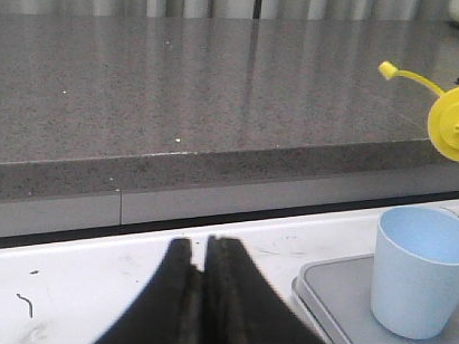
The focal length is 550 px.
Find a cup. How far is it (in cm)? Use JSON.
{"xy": [434, 283], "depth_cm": 38.9}
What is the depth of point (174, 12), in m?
1.204
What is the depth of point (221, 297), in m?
0.096
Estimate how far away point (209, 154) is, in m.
0.577
